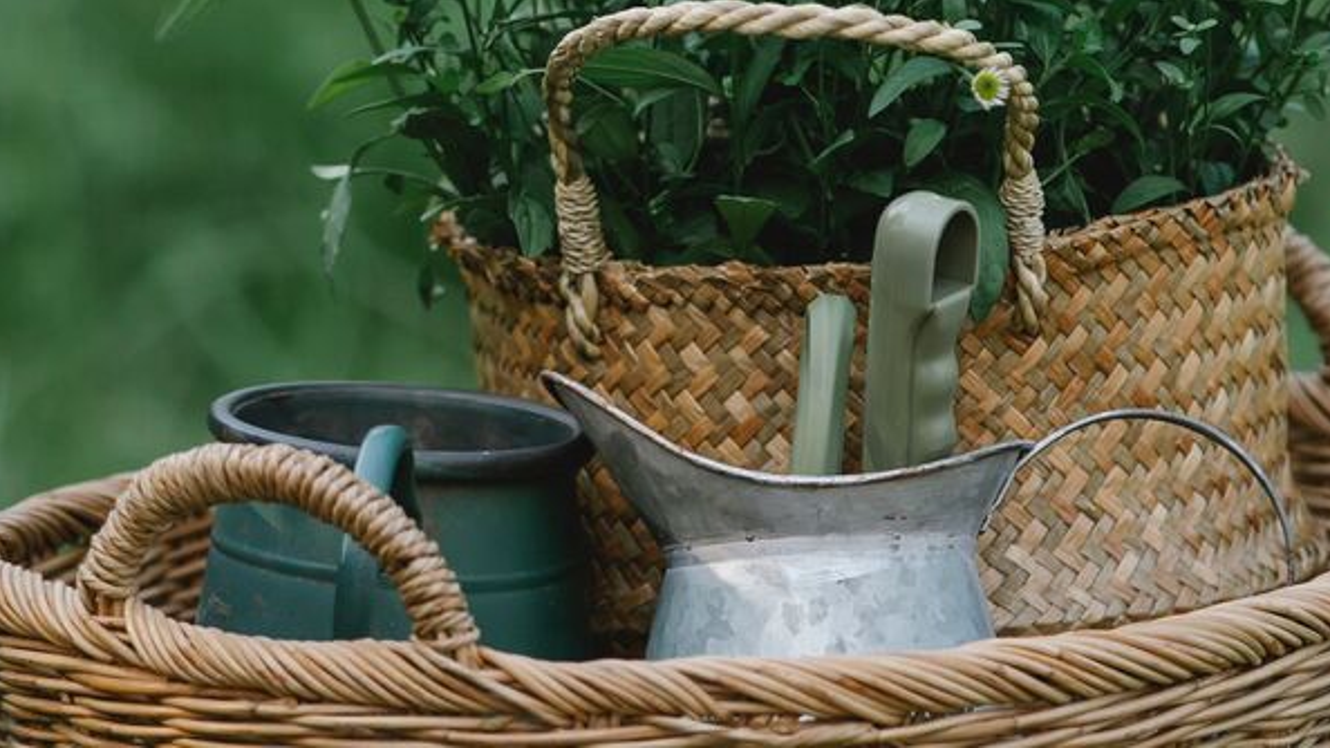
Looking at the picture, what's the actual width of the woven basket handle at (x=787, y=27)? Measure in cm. My estimate is 14.5 centimeters.
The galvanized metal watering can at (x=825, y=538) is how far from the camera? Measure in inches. Estimated at 42.4 inches.
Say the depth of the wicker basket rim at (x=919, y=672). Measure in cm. Depth: 101.6 centimeters.
